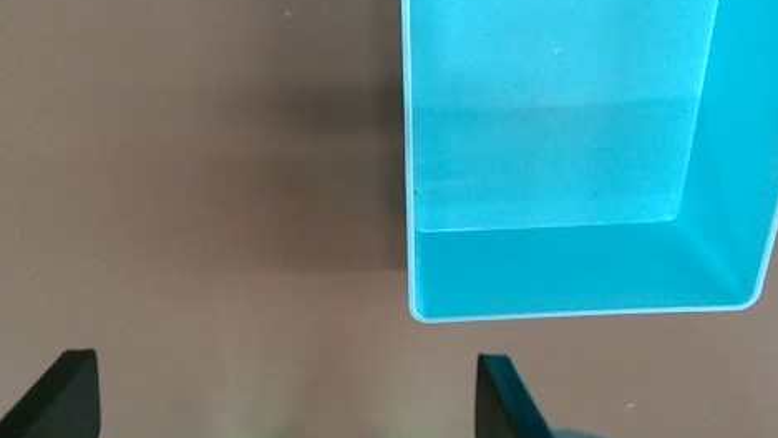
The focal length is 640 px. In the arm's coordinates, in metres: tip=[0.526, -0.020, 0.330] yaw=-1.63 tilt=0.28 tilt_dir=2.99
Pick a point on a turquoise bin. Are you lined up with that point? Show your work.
Turquoise bin: pixel (581, 299)
Where the gripper would land: (328, 41)
Gap right in the image ≈ 0.179 m
Gap up in the image ≈ -0.165 m
Image right, in the arm's axes = (cos(yaw), sin(yaw)) = (cos(-1.63), sin(-1.63)) = (-0.059, -0.998)
Image up, in the arm's axes = (-sin(yaw), cos(yaw)) = (0.998, -0.059)
Move = gap right * image right + gap up * image up = 0.179 * (-0.059, -0.998) + (-0.165) * (0.998, -0.059) = (-0.175, -0.169) m
Goal = tip + move = (0.526, -0.020) + (-0.175, -0.169) = (0.351, -0.189) m
Length of the move = sqrt((-0.175)^2 + (-0.169)^2) = 0.243 m
Lined up (within 0.02 m)? 0.243 >= 0.02, so no
